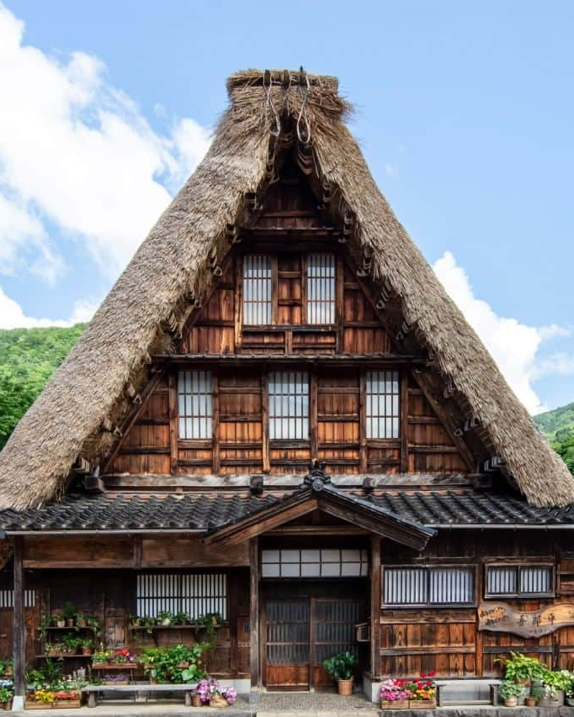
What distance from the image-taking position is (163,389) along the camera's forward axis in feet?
47.9

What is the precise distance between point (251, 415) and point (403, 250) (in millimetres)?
4385

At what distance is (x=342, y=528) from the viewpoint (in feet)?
42.8

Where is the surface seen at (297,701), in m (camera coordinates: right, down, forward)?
(0.18, 5.78, 13.39)

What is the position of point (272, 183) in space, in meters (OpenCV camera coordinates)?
(-0.29, -3.48, 15.10)

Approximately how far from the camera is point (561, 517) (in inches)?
520

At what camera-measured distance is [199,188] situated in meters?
15.1

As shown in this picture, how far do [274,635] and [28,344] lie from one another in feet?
149

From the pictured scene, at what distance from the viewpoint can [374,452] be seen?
14.8m

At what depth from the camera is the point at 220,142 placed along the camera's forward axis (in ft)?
51.6

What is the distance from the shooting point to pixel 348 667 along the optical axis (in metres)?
14.1

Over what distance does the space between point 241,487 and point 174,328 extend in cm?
321

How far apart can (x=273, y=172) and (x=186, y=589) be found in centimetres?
799

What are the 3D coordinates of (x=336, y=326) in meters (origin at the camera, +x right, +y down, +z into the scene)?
(0.96, -0.64, 15.02)

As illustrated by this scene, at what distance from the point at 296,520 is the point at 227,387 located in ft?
9.74

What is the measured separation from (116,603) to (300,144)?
29.9ft

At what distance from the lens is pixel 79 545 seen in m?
13.1

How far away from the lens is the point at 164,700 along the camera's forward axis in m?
13.3
